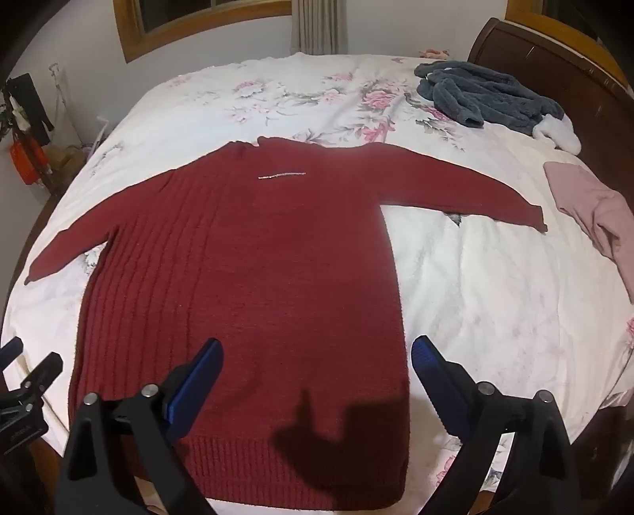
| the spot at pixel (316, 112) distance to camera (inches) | 22.1 |
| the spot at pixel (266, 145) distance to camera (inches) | 17.1 |
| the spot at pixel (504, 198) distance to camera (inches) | 13.9 |
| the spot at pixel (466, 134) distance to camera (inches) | 18.7 |
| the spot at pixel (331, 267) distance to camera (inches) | 11.5 |
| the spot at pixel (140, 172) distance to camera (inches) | 18.3 |
